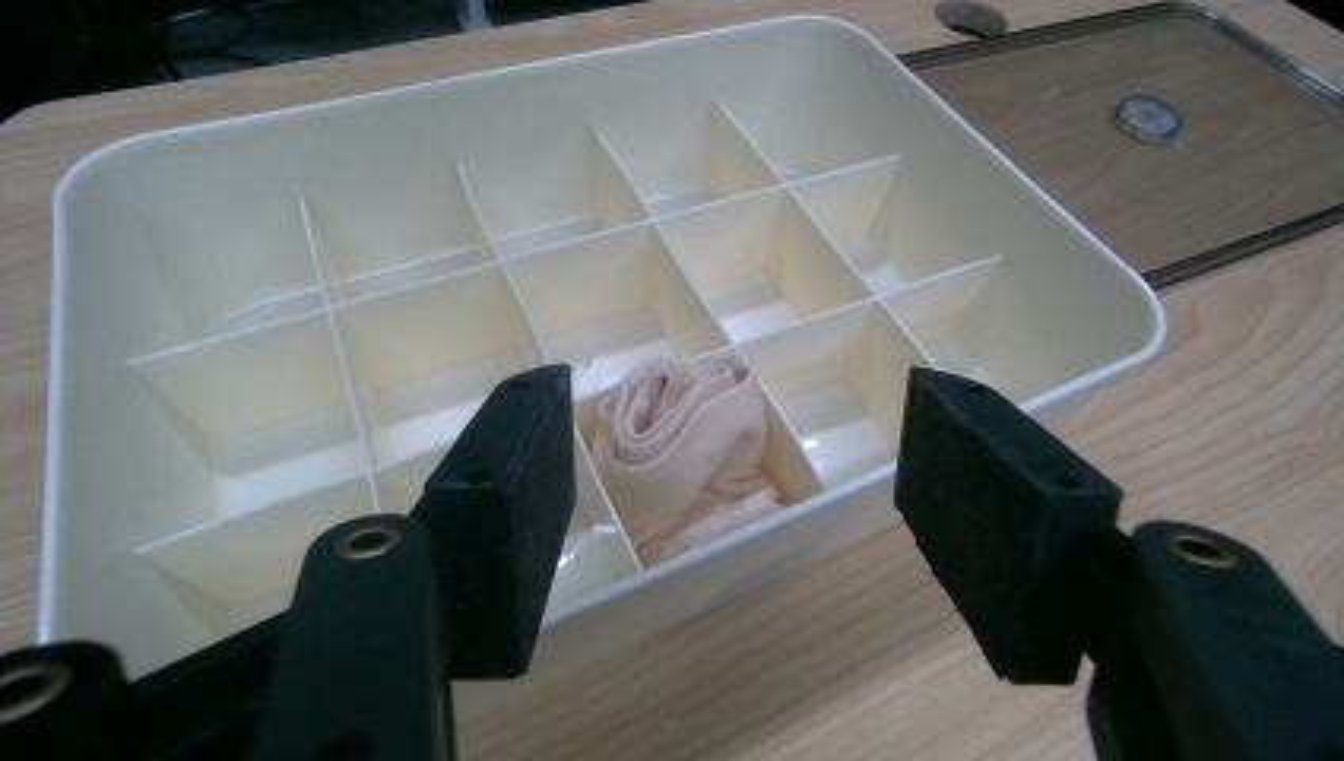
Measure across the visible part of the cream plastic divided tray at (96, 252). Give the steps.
Actual span ≈ 29.8 cm
Edges: (48, 456), (1117, 258)
Span in the image = sqrt((1117 - 48)^2 + (456 - 258)^2) = 1087 px
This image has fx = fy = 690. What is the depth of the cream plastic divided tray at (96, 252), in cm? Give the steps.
Distance = focal length * actual span / span in the image = 690 * 29.8 / 1087 = 18.9 cm
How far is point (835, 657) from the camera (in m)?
0.218
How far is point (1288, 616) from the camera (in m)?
0.058
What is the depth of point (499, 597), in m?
0.074
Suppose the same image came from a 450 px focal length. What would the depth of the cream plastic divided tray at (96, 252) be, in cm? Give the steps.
Distance = focal length * actual span / span in the image = 450 * 29.8 / 1087 = 12.3 cm
